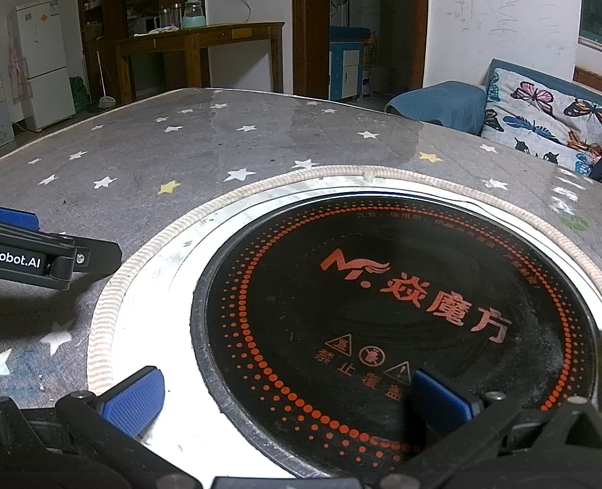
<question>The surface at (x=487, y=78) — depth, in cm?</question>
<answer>162.5</answer>
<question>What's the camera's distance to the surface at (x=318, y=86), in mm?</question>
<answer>2463</answer>
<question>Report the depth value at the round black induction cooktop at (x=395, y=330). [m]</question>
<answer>0.183</answer>
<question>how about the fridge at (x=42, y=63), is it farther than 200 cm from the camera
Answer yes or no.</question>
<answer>yes</answer>
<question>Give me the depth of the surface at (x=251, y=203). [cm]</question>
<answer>28.5</answer>
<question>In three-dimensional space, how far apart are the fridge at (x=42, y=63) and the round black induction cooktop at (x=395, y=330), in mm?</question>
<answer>4379</answer>
